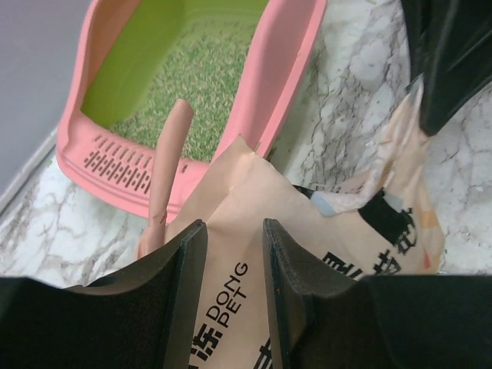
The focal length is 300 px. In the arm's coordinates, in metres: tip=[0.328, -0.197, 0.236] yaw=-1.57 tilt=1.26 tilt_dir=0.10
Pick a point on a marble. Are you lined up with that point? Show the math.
Marble: pixel (64, 238)
Going straight down, the gripper lands at: (236, 227)
Gap right in the picture ~ -0.337 m
Gap up in the picture ~ 0.056 m, ignoring height (the point only appears below the landing spot because of the viewpoint)
Picture right, in the arm's axes = (cos(yaw), sin(yaw)) = (cos(-1.57), sin(-1.57)) = (0.001, -1.000)
Picture up, in the arm's axes = (-sin(yaw), cos(yaw)) = (1.000, 0.001)
Move = gap right * picture right + gap up * picture up = -0.337 * (0.001, -1.000) + 0.056 * (1.000, 0.001) = (0.056, 0.337) m
Target = tip + move = (0.328, -0.197) + (0.056, 0.337) = (0.384, 0.140) m
Length of the move = sqrt(0.056**2 + 0.337**2) = 0.342 m
Lined up (within 0.02 m)? 0.342 >= 0.02, so no
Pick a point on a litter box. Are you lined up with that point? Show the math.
Litter box: pixel (149, 53)
Going straight down, the gripper lands at: (236, 227)
Gap right in the picture ~ -0.201 m
Gap up in the picture ~ 0.333 m
Picture right, in the arm's axes = (cos(yaw), sin(yaw)) = (cos(-1.57), sin(-1.57)) = (0.001, -1.000)
Picture up, in the arm's axes = (-sin(yaw), cos(yaw)) = (1.000, 0.001)
Move = gap right * picture right + gap up * picture up = -0.201 * (0.001, -1.000) + 0.333 * (1.000, 0.001) = (0.333, 0.201) m
Target = tip + move = (0.328, -0.197) + (0.333, 0.201) = (0.661, 0.004) m
Length of the move = sqrt(0.333**2 + 0.201**2) = 0.389 m
Lined up (within 0.02 m)? 0.389 >= 0.02, so no
